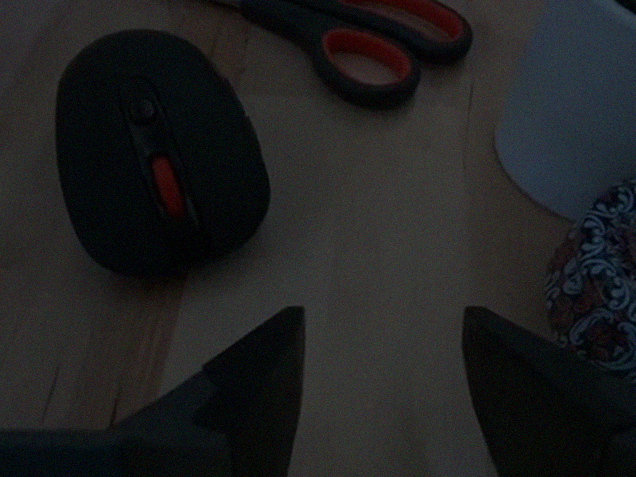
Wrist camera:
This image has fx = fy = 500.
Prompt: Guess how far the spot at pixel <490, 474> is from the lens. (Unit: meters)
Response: 0.133 m.

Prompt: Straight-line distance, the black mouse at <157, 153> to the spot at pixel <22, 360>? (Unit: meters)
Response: 0.073 m.

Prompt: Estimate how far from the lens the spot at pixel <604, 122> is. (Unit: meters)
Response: 0.140 m.

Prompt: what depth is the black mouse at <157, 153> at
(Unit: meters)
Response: 0.148 m.

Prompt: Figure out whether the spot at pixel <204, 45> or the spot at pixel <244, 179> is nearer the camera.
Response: The spot at pixel <244, 179>.

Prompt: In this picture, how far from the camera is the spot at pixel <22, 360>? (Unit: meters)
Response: 0.149 m.

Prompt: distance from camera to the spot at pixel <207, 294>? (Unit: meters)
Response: 0.160 m.

